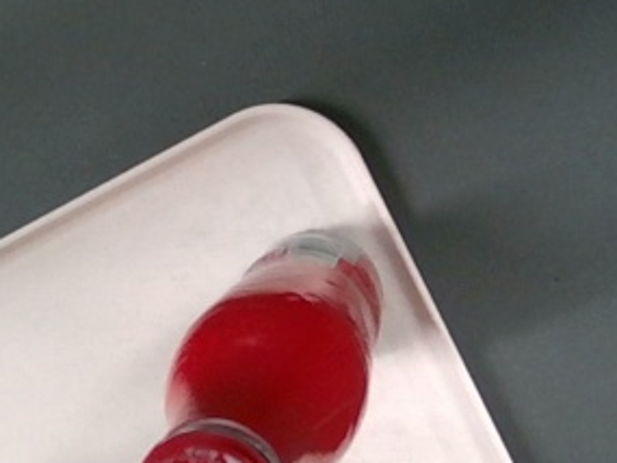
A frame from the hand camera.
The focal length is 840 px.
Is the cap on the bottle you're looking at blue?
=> No, the cap is red.
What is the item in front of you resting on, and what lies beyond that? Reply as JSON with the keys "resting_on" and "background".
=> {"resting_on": "white tray with rounded corners", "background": "plain dark grey surface"}
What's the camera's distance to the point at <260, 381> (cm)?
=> About 18.0 cm from the camera.
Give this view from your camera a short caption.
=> Red bottle on a pale tray
